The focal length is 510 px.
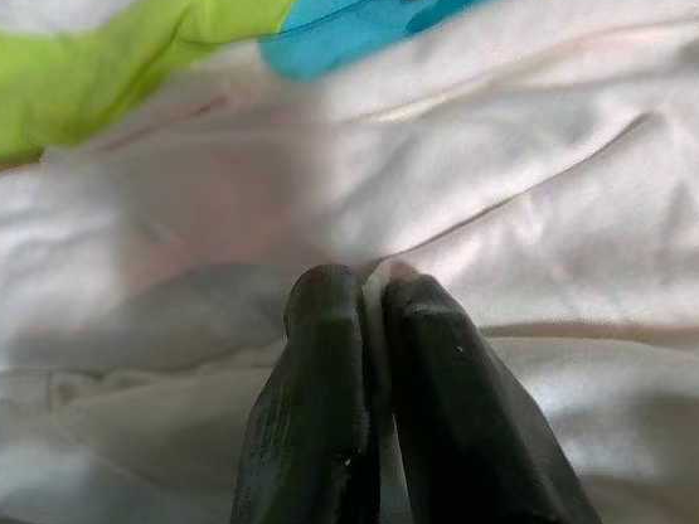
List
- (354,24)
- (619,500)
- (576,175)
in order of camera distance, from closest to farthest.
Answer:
(619,500), (576,175), (354,24)

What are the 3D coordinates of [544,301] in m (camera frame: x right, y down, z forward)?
(0.037, 0.007, 0.099)

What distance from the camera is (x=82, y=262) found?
0.130m

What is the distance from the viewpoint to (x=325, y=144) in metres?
0.123

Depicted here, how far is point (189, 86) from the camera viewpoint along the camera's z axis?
0.145 m

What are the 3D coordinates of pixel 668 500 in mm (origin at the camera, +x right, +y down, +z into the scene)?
(49, 37, 82)

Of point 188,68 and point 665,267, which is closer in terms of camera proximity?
point 665,267

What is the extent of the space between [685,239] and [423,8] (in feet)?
0.268

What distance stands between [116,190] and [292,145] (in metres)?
0.051

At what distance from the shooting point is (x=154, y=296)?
124mm

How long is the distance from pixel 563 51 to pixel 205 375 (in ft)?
0.361

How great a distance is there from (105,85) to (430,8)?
9.8cm

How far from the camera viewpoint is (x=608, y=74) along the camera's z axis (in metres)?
0.114

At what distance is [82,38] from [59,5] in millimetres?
11

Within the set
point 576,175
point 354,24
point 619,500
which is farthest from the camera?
point 354,24

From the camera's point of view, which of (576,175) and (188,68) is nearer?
(576,175)

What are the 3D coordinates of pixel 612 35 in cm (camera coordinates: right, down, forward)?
(6.0, -5.2, 11.9)

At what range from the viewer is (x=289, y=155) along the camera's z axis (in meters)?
0.125

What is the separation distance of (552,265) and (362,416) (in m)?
0.058

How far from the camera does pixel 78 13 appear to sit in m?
0.150

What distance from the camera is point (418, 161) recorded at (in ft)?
0.365

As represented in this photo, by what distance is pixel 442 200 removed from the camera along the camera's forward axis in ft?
0.352

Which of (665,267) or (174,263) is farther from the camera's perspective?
(174,263)
